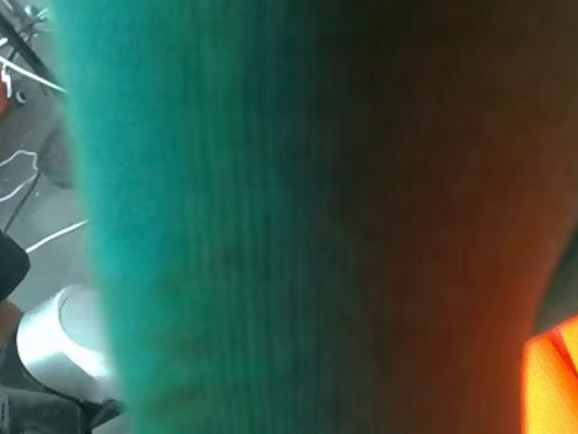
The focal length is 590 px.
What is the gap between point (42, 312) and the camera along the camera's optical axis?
37.7 centimetres

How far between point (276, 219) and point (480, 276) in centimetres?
2.5

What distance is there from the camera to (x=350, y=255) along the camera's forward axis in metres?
0.06

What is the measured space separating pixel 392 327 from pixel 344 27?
3.1 cm

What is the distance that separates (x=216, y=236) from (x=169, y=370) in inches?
0.67

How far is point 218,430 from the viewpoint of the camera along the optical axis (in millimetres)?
65

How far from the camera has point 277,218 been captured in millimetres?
61

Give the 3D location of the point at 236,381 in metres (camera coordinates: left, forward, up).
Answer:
(0.006, 0.064, -0.018)

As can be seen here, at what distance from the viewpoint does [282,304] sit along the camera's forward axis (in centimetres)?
6.3

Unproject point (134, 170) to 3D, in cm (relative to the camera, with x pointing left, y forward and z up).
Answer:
(1.7, 6.3, 0.5)

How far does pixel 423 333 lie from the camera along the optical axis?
67 millimetres

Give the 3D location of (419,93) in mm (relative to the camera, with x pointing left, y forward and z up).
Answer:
(-13, 61, 13)

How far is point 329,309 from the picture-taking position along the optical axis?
63 mm

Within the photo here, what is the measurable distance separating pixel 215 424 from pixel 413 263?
29 mm

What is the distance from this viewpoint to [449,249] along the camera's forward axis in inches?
2.61

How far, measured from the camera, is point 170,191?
2.45 inches
